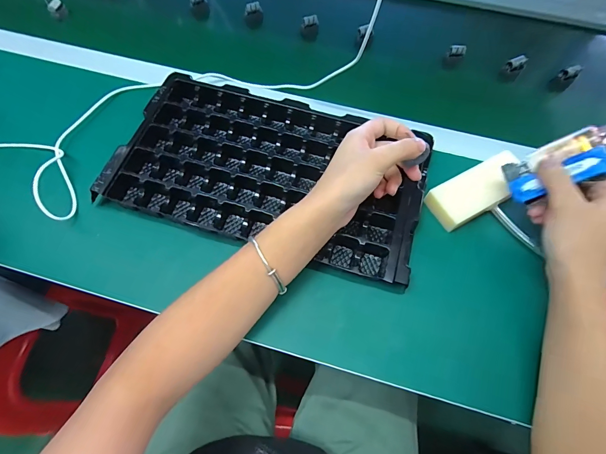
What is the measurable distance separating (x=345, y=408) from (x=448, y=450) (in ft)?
1.69

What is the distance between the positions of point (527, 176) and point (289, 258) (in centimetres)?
25.1

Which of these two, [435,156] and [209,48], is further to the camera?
[209,48]

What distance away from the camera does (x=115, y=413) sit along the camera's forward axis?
25.1 centimetres

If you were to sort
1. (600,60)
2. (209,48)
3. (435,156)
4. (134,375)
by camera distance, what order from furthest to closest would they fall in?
(209,48), (600,60), (435,156), (134,375)

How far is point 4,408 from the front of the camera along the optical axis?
62.9cm

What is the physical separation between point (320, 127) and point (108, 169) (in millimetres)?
260

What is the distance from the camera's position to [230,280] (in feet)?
0.95

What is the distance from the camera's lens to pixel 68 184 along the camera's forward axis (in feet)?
1.30

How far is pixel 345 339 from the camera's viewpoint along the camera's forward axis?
34.5 cm

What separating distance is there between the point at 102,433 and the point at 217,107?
373 millimetres

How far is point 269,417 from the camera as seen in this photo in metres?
0.47

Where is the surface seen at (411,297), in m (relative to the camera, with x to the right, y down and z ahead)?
(0.118, 0.077, 0.355)

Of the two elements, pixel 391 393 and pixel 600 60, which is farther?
pixel 600 60

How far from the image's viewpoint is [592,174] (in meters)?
0.29

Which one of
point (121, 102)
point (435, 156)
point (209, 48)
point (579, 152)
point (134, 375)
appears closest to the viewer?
point (134, 375)

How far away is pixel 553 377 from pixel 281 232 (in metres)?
0.28

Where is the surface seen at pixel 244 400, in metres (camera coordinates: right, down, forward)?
(-0.082, 0.242, 0.456)

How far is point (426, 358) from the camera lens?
343mm

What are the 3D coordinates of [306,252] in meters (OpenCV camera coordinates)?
(0.003, 0.024, 0.311)

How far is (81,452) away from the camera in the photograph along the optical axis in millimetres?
231

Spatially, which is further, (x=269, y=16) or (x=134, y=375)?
(x=269, y=16)

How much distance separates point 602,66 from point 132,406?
860mm
